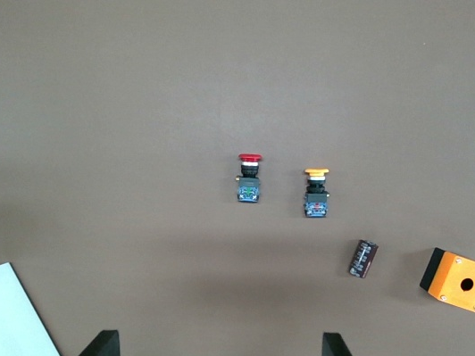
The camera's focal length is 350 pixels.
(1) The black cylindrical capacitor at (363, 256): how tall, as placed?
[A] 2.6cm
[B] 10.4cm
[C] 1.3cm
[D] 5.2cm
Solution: A
